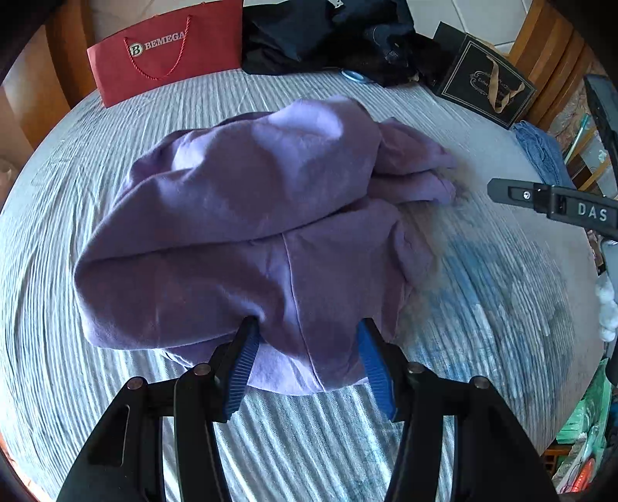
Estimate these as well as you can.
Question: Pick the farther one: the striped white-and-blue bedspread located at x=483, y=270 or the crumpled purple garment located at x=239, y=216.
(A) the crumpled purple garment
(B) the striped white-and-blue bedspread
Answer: (B)

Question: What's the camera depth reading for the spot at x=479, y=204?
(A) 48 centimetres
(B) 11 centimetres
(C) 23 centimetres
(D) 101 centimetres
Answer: (C)

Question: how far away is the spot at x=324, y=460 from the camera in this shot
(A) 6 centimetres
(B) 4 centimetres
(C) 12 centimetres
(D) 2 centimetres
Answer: (C)

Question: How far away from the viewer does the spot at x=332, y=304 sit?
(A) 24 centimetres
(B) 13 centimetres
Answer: (B)

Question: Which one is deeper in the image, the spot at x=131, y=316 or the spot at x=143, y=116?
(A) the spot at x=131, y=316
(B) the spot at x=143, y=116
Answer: (B)

